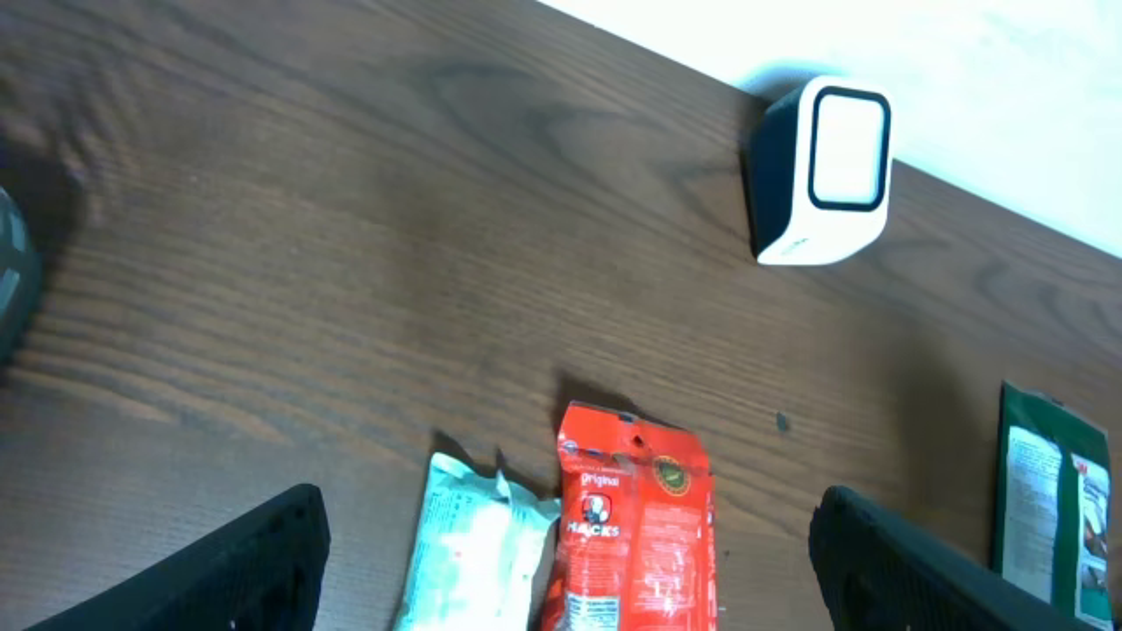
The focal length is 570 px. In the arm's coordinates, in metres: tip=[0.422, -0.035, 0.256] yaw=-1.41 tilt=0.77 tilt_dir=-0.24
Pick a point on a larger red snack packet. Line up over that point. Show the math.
Larger red snack packet: at (633, 581)
Going straight down, the gripper lands at: (405, 473)
Error right in the image ≈ 0.130 m
Error up in the image ≈ -0.060 m
Image right, in the arm's axes = (cos(yaw), sin(yaw)) = (cos(-1.41), sin(-1.41)) = (0.160, -0.987)
Image up, in the arm's axes = (-sin(yaw), cos(yaw)) = (0.987, 0.160)
Move = error right × image right + error up × image up = 0.130 × (0.160, -0.987) + (-0.060) × (0.987, 0.160) = (-0.038, -0.138) m
Target = tip + move = (0.422, -0.035) + (-0.038, -0.138) = (0.384, -0.173) m
Distance to move = √((-0.038)² + (-0.138)²) = 0.143 m
Lined up before moving (within 0.02 m)? 0.143 ≥ 0.02, so no
